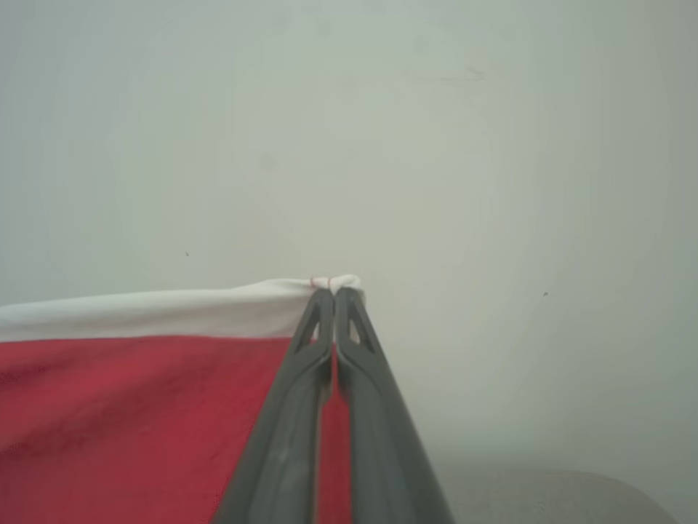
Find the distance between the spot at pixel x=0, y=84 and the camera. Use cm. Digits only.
63.3
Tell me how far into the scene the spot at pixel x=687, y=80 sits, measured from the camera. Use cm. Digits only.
47.8
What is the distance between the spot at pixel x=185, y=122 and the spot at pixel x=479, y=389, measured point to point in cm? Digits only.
65.4
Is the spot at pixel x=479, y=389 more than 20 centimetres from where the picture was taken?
yes
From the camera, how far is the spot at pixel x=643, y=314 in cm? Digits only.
53.0
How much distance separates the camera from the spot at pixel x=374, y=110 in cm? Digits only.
55.5
